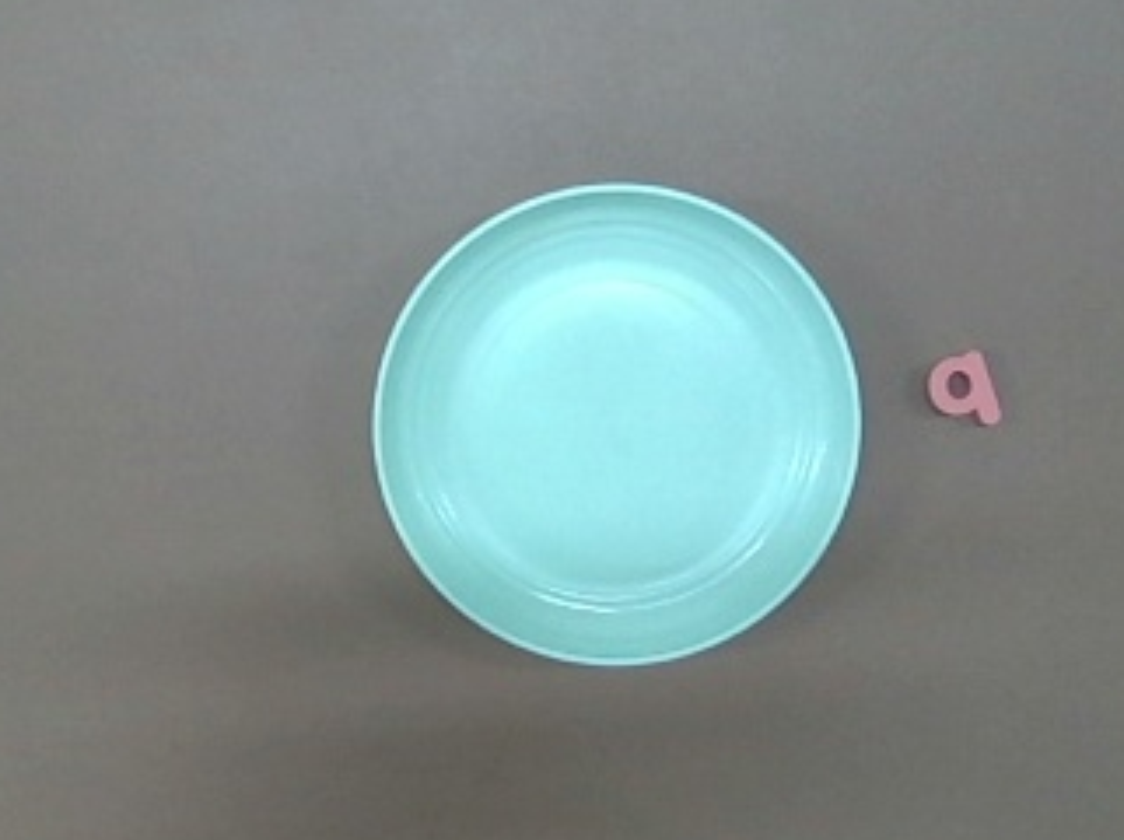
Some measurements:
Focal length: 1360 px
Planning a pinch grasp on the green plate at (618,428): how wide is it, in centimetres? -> 19.8 cm
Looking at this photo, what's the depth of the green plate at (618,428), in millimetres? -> 567 mm
